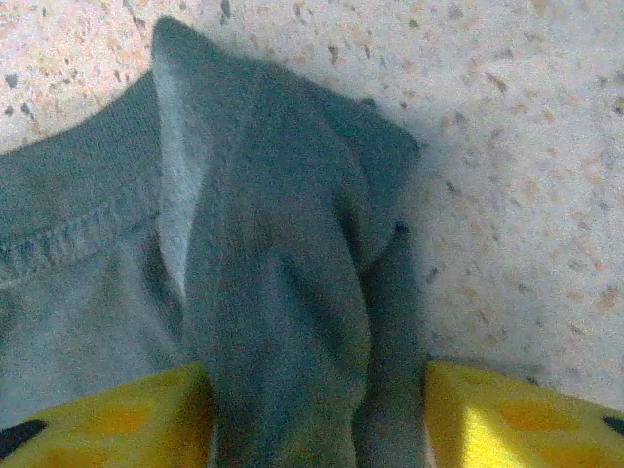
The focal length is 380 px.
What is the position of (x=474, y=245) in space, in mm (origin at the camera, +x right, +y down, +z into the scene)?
(35, 2, 84)

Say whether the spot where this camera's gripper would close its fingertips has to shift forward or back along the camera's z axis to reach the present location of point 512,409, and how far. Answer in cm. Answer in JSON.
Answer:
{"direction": "back", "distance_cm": 2.2}

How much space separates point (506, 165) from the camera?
0.079 meters

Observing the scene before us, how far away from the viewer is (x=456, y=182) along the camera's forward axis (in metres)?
0.082

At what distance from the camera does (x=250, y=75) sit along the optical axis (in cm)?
8.2

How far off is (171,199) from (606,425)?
95 mm

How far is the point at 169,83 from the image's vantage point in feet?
0.275

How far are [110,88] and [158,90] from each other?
2.5 cm

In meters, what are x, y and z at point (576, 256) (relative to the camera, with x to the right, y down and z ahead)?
(0.055, 0.004, 0.078)

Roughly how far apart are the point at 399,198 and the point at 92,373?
0.100m

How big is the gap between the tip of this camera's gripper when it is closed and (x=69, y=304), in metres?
0.076

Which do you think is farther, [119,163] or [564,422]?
[119,163]

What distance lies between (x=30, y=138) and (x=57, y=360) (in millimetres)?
67

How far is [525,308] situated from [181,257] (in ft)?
0.262

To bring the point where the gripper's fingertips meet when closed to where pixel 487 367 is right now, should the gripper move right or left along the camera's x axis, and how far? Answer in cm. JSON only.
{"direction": "right", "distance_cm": 3.9}

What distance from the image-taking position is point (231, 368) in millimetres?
80

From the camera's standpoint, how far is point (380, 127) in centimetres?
8.2

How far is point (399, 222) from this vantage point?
8.7 centimetres

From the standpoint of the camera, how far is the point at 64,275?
0.110m

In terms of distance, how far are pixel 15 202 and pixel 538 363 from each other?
0.145 metres

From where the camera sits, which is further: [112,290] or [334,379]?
[112,290]

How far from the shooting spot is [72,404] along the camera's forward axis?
70mm

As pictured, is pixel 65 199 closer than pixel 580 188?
No

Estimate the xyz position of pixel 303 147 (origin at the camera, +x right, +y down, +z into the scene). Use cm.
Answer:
(-0.2, -1.9, 7.9)

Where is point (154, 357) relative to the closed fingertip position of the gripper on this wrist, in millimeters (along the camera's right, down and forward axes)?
(-45, -2, 10)
